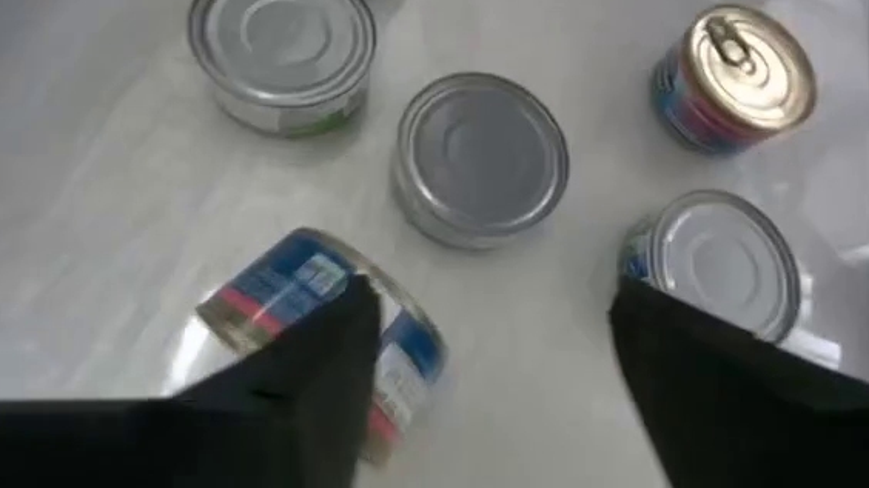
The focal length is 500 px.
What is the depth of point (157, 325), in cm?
20.6
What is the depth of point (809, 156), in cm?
33.2
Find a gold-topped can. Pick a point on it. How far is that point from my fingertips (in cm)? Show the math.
Where the fingertips would meet: at (494, 302), depth: about 11.0 cm
Gold-topped can: at (734, 73), depth: about 27.8 cm
Forward = object depth - fingertip depth = 27.8 - 11.0 = 16.8 cm
Right of the fingertips: about 15.0 cm
Down from the fingertips: about -9.9 cm
Total distance = sqrt(forward^2 + right^2 + down^2) = sqrt(16.8^2 + 15.0^2 + (-9.9)^2) = 24.6 cm
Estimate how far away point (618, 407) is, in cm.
24.3
